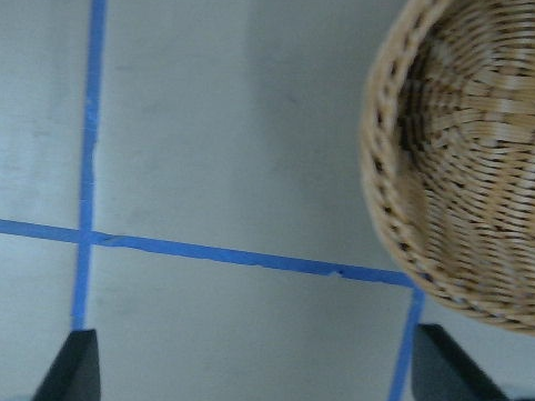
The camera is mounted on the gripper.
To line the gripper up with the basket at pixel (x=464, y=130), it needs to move 14.5 centimetres to the right.
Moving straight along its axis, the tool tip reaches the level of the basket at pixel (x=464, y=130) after 17.2 centimetres.
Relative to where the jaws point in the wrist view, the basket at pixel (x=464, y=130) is 5.3 centimetres up.
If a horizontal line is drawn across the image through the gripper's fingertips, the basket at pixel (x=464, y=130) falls above it.
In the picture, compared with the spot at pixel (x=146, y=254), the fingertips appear lower.
